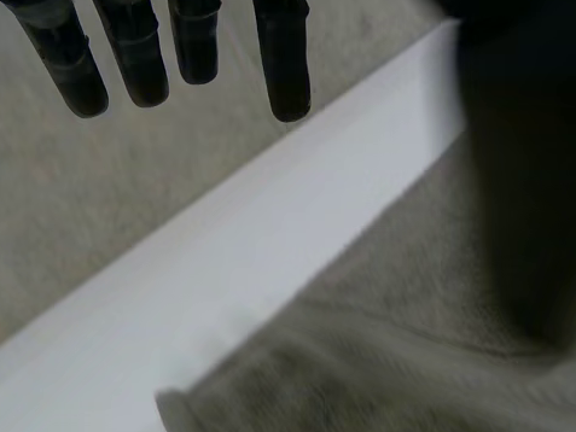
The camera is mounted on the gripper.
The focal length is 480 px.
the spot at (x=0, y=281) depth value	23.1 in.
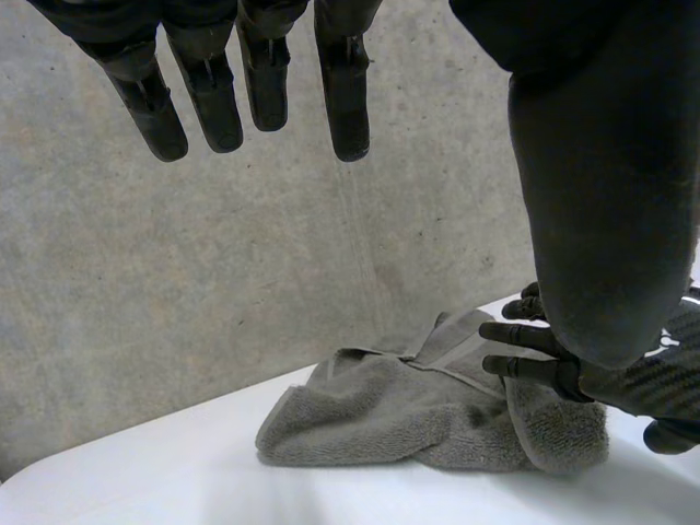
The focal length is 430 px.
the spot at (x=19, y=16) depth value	20.0 in.
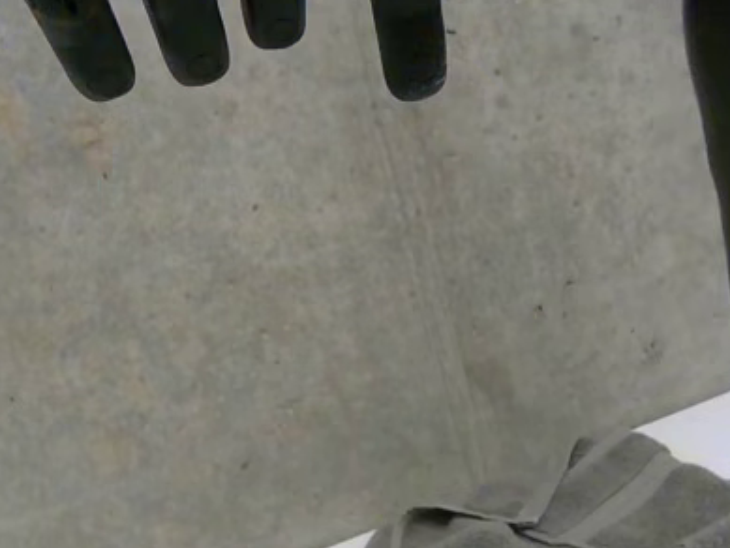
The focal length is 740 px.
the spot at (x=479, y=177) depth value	27.1 in.
